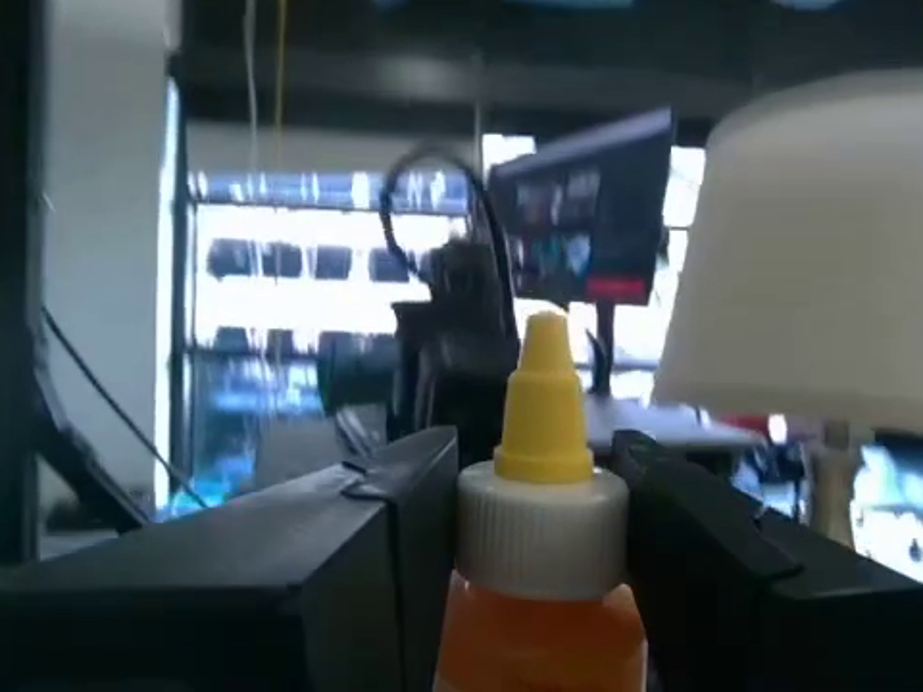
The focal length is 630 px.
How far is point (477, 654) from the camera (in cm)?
9.6
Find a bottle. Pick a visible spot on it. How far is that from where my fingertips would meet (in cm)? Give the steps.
Where the fingertips would meet: at (541, 455), depth ≈ 10.9 cm
Bottle: at (541, 633), depth ≈ 9.3 cm
Forward = object depth − fingertip depth = 9.3 − 10.9 = -1.6 cm
Right of the fingertips ≈ -0.2 cm
Down from the fingertips ≈ 2.4 cm
Total distance = √(forward² + right² + down²) = √((-1.6)² + (-0.2)² + 2.4²) = 2.9 cm
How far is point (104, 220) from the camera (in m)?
3.037
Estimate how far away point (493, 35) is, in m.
3.140
